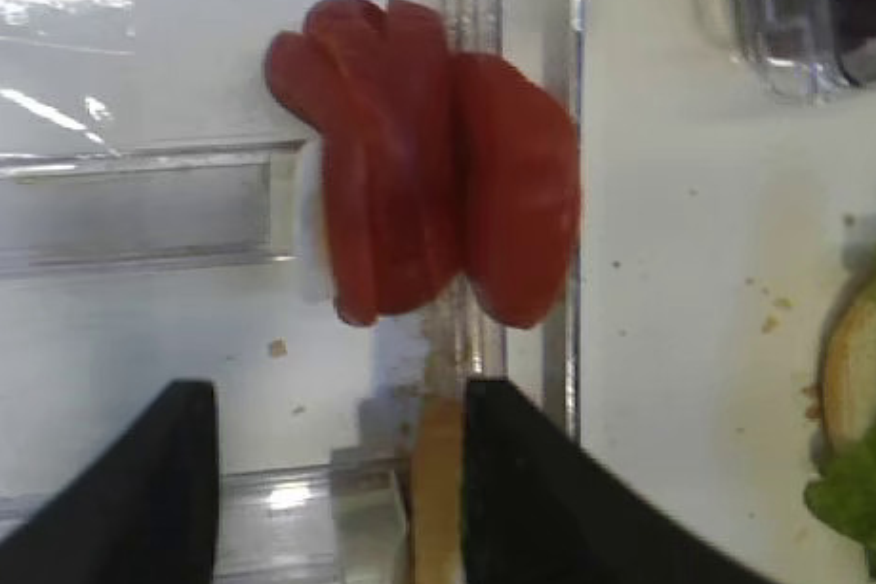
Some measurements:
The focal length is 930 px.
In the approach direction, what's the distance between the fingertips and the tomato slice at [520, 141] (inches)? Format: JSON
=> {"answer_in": 3.4}
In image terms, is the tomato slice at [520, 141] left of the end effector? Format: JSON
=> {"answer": false}
